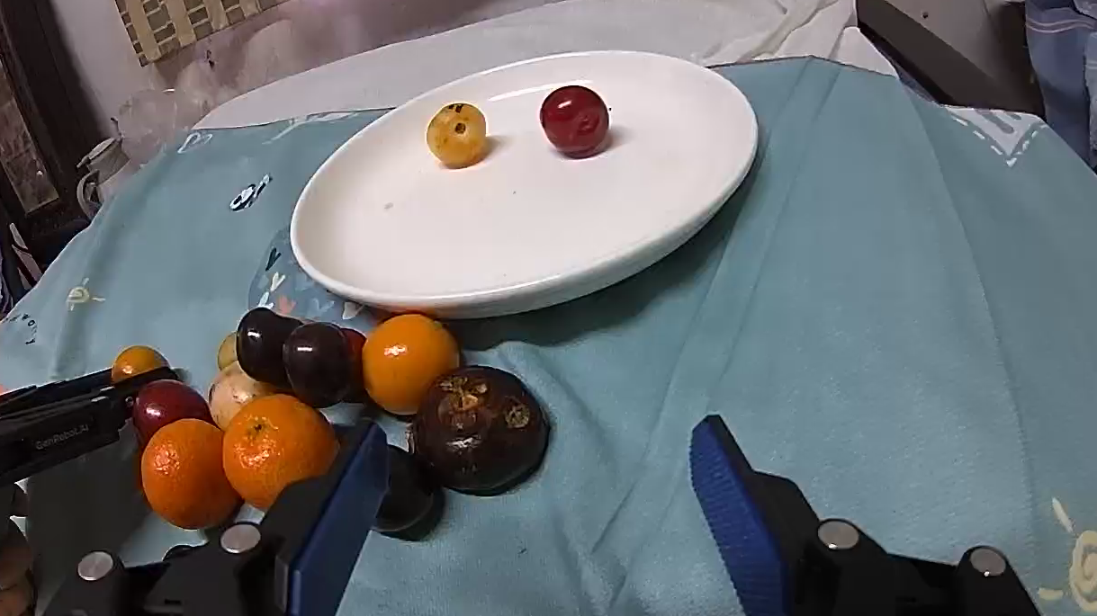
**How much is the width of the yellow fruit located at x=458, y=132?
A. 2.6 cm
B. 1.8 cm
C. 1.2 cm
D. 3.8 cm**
D. 3.8 cm

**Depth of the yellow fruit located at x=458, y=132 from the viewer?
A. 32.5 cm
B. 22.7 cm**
A. 32.5 cm

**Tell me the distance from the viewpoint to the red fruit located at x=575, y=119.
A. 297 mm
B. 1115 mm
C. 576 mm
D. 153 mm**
A. 297 mm

